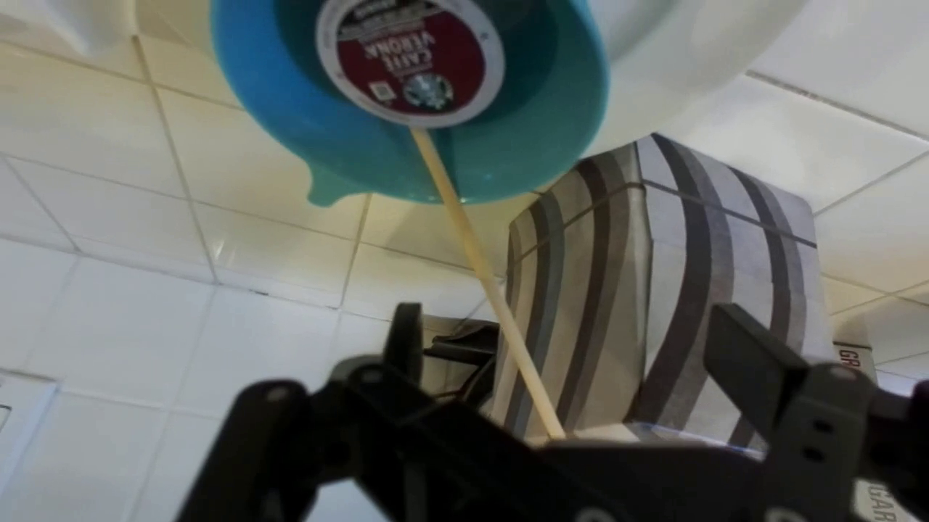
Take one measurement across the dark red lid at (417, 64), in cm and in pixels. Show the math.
Actual size ≈ 5.0 cm
Endpoints: (320, 64), (504, 64)
Size in pixels = 504 - 320 = 184 px
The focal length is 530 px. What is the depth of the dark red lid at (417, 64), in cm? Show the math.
Depth = focal length × actual size / size in pixels = 530 × 5.0 / 184 = 14.4 cm
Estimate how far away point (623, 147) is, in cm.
23.1
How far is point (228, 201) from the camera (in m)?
0.339
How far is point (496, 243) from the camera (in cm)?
34.1
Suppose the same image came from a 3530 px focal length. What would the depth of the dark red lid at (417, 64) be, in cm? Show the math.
Depth = focal length × actual size / size in pixels = 3530 × 5.0 / 184 = 95.9 cm
